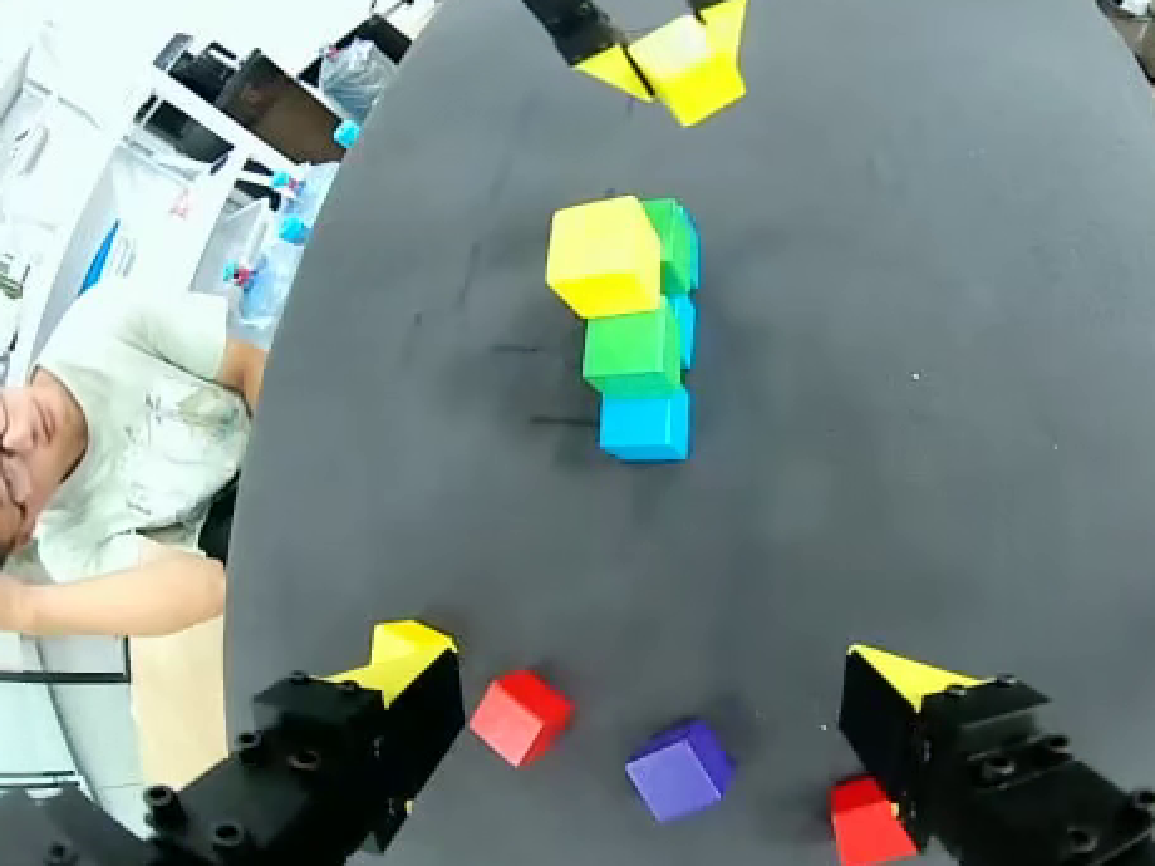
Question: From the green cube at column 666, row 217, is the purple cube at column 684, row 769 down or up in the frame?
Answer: Down.

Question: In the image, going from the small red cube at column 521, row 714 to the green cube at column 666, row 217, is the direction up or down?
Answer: Up.

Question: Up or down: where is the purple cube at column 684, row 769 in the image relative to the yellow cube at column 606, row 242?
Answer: Down.

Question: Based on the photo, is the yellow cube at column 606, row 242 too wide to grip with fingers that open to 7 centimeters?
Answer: No.

